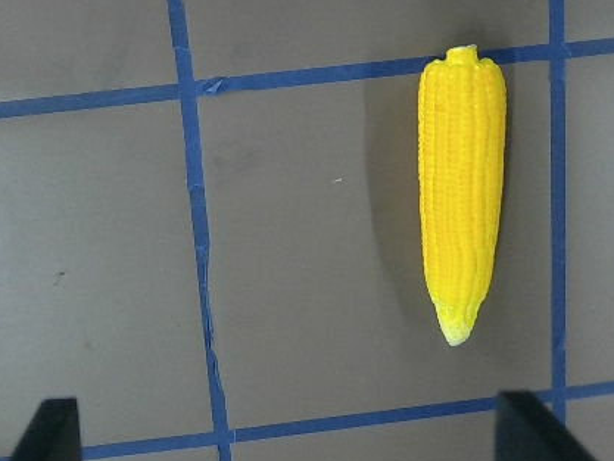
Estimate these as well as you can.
The sideways and vertical offset from the gripper's axis to the corn at pixel 460,87 is 0.117 m right and 0.077 m up.
Moving straight along its axis, the tool tip reaches the level of the corn at pixel 460,87 after 0.245 m.
